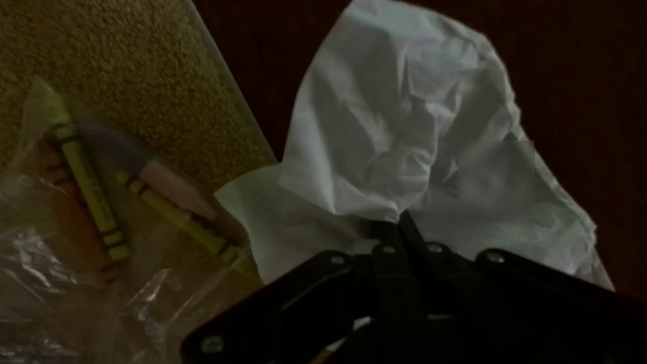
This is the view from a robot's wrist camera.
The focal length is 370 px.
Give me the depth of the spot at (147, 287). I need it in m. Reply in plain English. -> The distance from the camera to the spot at (147, 287) is 0.176 meters.
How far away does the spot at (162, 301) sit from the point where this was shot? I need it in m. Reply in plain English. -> From the lens, the spot at (162, 301) is about 0.176 meters away.
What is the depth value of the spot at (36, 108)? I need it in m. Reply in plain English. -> The distance from the camera to the spot at (36, 108) is 0.158 meters.
